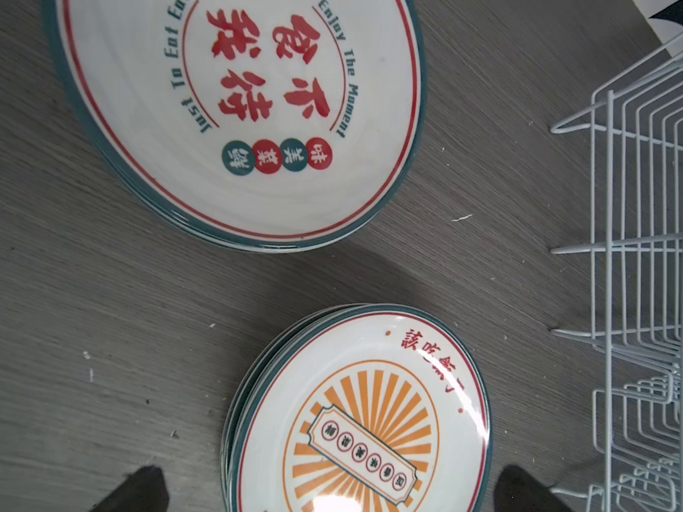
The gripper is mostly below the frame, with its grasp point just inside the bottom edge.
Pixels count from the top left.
Input: In the wrist-mounted camera's picture, how far above or below the tool's aim does the top plate at 250,108 appear?
(A) down 8.8 cm
(B) up 8.8 cm
Output: (B) up 8.8 cm
Input: How much more forward travel do the fingers need to be level with the top plate at 250,108?
(A) 15.3 cm
(B) 8.4 cm
Output: (A) 15.3 cm
Input: What lateral correction lines the TCP up with the top plate at 250,108?
(A) left 4.0 cm
(B) right 4.0 cm
Output: (A) left 4.0 cm
